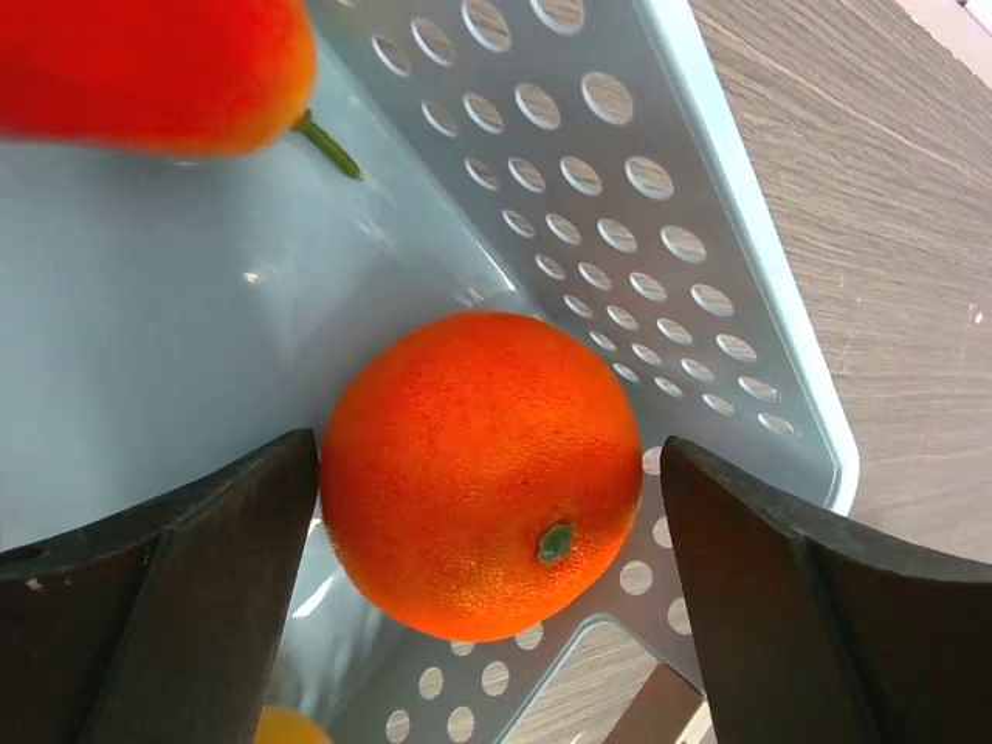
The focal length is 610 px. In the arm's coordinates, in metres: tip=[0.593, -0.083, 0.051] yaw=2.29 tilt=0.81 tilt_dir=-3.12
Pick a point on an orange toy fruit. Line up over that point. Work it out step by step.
Orange toy fruit: at (481, 468)
Going straight down, the gripper lands at: (487, 444)
Gap right in the picture ≈ -0.018 m
Gap up in the picture ≈ 0.008 m (measured parallel to the ground, though from here the point appears below the landing spot)
Picture right, in the arm's axes = (cos(yaw), sin(yaw)) = (cos(2.29), sin(2.29)) = (-0.659, 0.752)
Picture up, in the arm's axes = (-sin(yaw), cos(yaw)) = (-0.752, -0.659)
Move = gap right × picture right + gap up × picture up = -0.018 × (-0.659, 0.752) + 0.008 × (-0.752, -0.659) = (0.006, -0.019) m
New position = tip + move = (0.593, -0.083) + (0.006, -0.019) = (0.599, -0.102) m
Distance to move = √(0.006² + (-0.019)²) = 0.01992 m
Lined up already (within 0.02 m)? 0.01992 < 0.02, so yes
